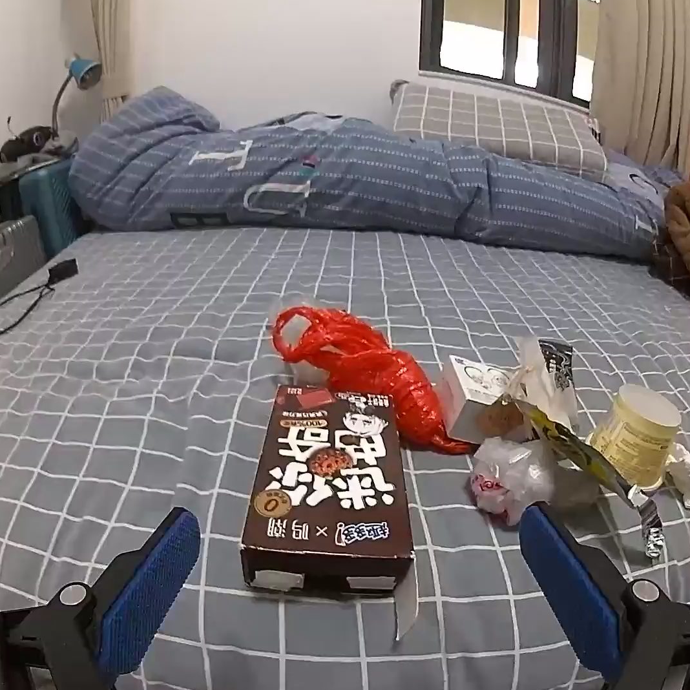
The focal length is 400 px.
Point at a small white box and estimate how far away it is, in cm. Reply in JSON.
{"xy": [470, 386], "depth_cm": 31.3}
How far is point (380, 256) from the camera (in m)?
0.715
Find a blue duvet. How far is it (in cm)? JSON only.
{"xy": [158, 167], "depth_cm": 77.8}
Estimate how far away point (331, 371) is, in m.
0.340
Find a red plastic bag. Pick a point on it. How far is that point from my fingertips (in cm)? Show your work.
Where the fingertips would meet: at (356, 507), depth ≈ 13.1 cm
Red plastic bag: at (359, 362), depth ≈ 32.7 cm
Ahead = object depth − fingertip depth = 32.7 − 13.1 = 19.6 cm
Right of the fingertips ≈ 0.2 cm
Down from the fingertips ≈ -6.8 cm
Straight-line distance = √(ahead² + right² + down²) = √(19.6² + 0.2² + (-6.8)²) = 20.7 cm
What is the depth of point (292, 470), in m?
0.236
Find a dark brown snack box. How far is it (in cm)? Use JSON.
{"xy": [327, 517], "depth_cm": 21.2}
